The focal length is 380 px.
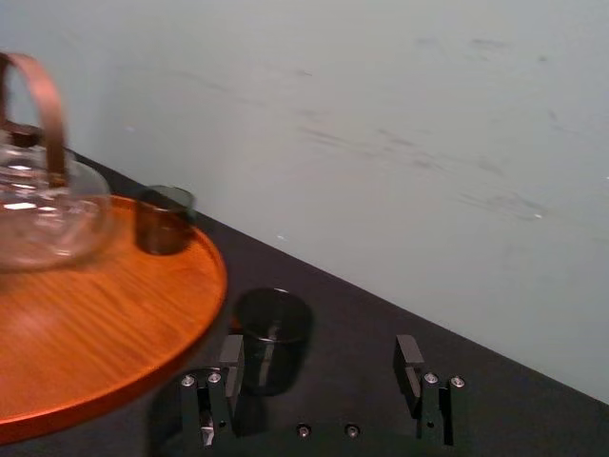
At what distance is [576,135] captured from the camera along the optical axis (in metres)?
0.355

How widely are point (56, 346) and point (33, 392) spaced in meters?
0.046

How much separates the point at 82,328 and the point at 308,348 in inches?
8.07

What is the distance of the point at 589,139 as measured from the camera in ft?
1.153

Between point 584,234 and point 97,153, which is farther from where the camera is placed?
point 97,153

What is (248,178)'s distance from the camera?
543 mm

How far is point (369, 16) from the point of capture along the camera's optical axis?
0.406 meters

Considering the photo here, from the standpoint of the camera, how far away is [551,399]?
1.258 feet

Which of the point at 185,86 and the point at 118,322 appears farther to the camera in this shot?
the point at 185,86

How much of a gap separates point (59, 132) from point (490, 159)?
16.44 inches

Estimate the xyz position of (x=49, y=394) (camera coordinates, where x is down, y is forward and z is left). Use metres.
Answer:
(0.113, 0.261, 0.181)

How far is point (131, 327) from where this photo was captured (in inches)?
13.25

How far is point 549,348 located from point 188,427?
434 mm

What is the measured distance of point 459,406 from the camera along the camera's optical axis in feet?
0.467

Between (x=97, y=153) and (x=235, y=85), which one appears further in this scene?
(x=97, y=153)

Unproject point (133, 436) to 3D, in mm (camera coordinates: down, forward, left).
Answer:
(139, 255, 119)

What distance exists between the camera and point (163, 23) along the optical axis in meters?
0.534

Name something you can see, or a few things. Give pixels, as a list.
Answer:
- table glass [271,337]
